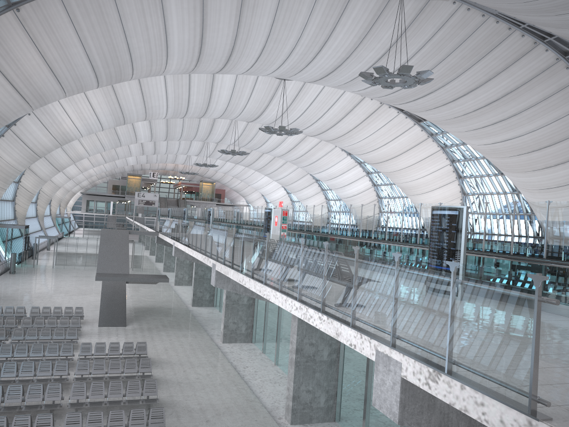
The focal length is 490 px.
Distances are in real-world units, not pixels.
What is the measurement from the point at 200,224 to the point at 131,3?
45.7 feet

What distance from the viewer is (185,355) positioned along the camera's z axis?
22.1 meters

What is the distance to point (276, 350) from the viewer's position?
21826 millimetres

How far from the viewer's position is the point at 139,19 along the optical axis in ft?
84.7

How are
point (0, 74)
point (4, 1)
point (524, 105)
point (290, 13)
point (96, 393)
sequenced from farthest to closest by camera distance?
point (524, 105)
point (290, 13)
point (0, 74)
point (4, 1)
point (96, 393)

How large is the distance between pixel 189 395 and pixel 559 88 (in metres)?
31.4

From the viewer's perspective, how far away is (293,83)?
4582 cm

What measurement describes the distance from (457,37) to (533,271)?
2501cm

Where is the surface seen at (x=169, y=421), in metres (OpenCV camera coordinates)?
(-3.49, 6.32, 14.99)

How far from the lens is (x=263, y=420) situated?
15.5 m

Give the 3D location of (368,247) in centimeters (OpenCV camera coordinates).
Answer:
(267, 108, 1560)

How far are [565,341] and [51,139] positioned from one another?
4562 cm

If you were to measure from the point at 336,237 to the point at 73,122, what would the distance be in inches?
1342

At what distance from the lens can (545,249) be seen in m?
11.1

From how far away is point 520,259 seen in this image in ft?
32.2

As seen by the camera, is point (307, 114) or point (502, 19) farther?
point (307, 114)

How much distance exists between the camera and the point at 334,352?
631 inches

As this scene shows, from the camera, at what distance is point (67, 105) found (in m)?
41.5

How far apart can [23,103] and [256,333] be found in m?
18.4

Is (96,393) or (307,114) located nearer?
(96,393)

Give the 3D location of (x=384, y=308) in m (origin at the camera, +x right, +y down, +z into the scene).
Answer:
(1.15, 1.10, 5.70)

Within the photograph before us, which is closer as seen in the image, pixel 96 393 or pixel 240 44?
pixel 96 393

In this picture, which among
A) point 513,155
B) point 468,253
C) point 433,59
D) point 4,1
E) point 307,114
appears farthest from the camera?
point 307,114
